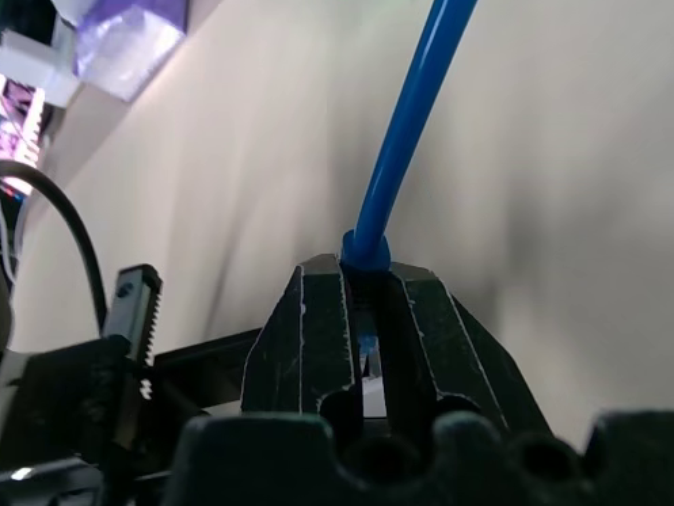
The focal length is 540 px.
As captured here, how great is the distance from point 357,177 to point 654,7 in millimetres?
93

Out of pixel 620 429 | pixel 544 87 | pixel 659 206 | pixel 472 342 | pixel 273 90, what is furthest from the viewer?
pixel 273 90

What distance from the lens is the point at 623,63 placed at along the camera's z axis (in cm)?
12.0

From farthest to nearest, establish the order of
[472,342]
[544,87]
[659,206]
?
[544,87] > [659,206] > [472,342]

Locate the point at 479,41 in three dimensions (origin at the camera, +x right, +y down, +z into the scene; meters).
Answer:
(0.040, -0.060, 0.154)

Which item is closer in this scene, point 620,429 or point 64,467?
point 620,429

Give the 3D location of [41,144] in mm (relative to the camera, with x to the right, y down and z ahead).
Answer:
(-347, -128, 616)

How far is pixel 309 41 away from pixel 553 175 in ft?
0.444

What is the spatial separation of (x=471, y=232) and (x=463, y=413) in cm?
7.7

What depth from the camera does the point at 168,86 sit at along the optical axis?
1.111 feet

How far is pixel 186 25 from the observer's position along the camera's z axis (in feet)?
1.118

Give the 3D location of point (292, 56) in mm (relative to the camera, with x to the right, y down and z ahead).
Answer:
(-19, -85, 232)

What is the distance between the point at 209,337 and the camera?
0.229m

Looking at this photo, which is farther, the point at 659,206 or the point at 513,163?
the point at 513,163

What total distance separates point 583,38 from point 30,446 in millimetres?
158

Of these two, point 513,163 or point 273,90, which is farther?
point 273,90

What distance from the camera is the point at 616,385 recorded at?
10.4 centimetres

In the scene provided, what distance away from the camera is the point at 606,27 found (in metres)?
0.125

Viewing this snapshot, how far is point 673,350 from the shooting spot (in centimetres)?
9.9

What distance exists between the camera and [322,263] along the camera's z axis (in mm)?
108

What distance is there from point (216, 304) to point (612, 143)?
0.547 feet

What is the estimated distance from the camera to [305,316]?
80 mm

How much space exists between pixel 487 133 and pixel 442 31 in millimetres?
67
